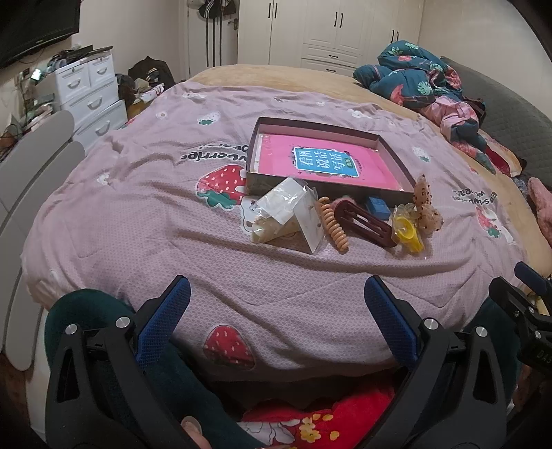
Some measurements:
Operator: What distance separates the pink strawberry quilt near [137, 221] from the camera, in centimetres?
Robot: Its depth is about 25.2 centimetres.
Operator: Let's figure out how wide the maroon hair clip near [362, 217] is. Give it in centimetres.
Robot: Best guess: 3.3 centimetres.
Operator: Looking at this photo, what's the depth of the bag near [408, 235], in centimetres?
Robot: That's 24.7 centimetres.
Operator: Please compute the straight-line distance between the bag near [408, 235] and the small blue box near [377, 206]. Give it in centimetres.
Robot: roughly 6.5 centimetres
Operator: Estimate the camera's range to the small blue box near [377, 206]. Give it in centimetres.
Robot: That's 28.7 centimetres.
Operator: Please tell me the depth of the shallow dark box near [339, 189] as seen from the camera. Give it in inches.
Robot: About 11.8 inches.
